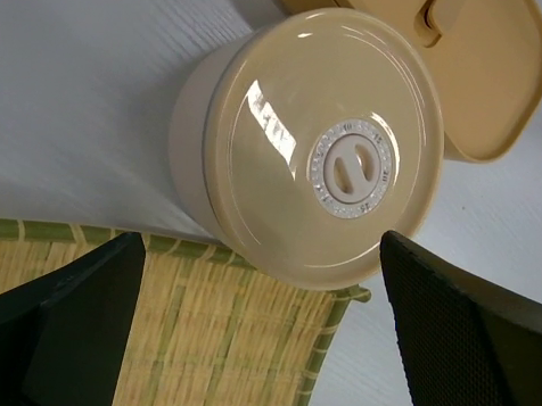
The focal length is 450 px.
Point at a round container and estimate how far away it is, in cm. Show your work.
Position in the image: (318, 140)
Endpoints: (231, 247), (394, 30)
Apparent span = √((394 - 231)² + (247 - 30)²) = 271 px
Physical span ≈ 11.4 cm
Distance from the camera = focal length × physical span / apparent span = 450 × 11.4 / 271 = 18.9 cm
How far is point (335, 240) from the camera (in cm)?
18.9
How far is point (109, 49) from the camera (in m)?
0.20
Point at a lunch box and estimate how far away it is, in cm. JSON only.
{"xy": [432, 5], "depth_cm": 22.4}
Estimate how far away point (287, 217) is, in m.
0.18
